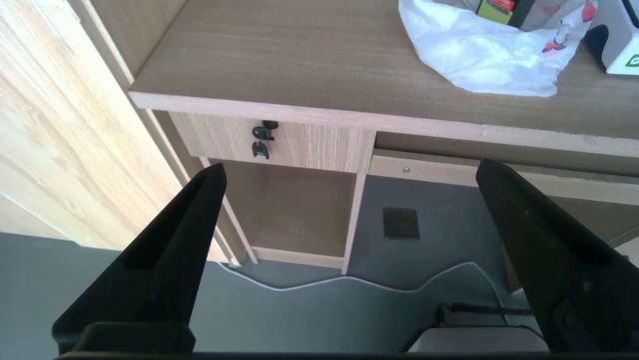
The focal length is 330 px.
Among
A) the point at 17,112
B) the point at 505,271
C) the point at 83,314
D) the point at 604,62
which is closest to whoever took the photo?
the point at 83,314

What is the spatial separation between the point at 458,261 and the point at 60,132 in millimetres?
1043

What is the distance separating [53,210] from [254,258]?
0.520 metres

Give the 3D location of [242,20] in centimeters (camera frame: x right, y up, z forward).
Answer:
(-12.1, 25.6, 49.9)

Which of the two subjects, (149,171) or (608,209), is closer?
(149,171)

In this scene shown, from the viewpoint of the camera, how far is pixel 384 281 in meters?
1.006

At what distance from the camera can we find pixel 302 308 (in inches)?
38.13

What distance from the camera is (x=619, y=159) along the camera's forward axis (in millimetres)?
463

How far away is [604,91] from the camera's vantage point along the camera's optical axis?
1.407 ft

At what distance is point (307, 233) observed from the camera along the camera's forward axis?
37.42 inches

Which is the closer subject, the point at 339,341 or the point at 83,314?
the point at 83,314

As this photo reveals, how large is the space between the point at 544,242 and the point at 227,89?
0.398 m

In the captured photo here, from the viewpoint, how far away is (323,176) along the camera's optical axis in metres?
1.047

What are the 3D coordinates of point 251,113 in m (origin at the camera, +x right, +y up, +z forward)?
(-0.089, 0.095, 0.417)

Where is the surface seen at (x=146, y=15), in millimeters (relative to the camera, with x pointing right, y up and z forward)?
(-235, 232, 437)

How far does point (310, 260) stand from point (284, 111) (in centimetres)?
64.9

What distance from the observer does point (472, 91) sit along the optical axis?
0.415 meters

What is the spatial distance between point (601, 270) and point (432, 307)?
38.93 inches

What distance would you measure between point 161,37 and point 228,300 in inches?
29.64

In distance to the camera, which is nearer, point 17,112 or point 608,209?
point 17,112

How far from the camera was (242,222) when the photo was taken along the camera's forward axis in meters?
0.816

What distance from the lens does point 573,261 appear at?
8.1 centimetres

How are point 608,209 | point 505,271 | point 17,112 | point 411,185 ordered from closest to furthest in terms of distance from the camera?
point 17,112 < point 608,209 < point 505,271 < point 411,185
